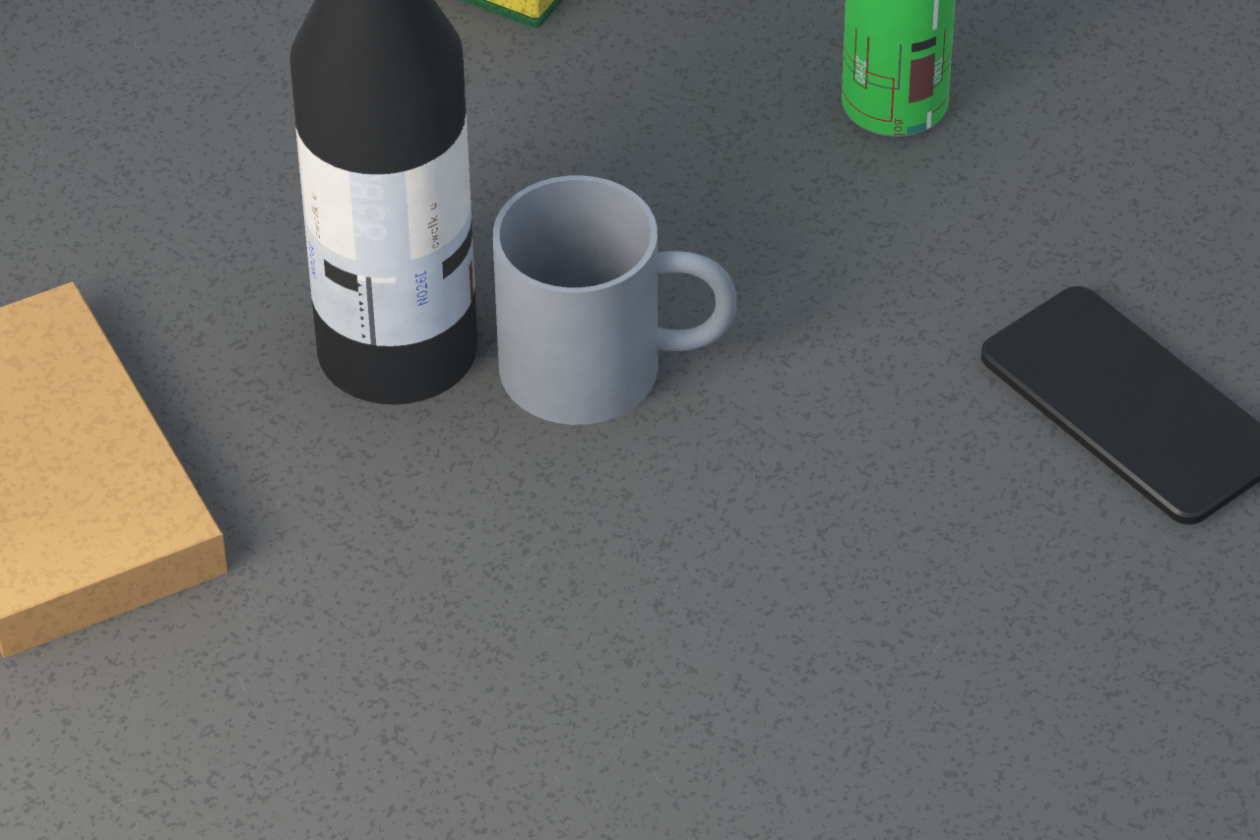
measured distance the phone @ column 1129, row 403 to the mug @ column 589, row 329	25 cm.
the phone @ column 1129, row 403 z distance from camera	193 cm.
camera depth of the mug @ column 589, row 329	189 cm.
depth of point column 772, row 300	199 cm.
measured distance point column 976, row 135 to point column 72, row 251	45 cm.
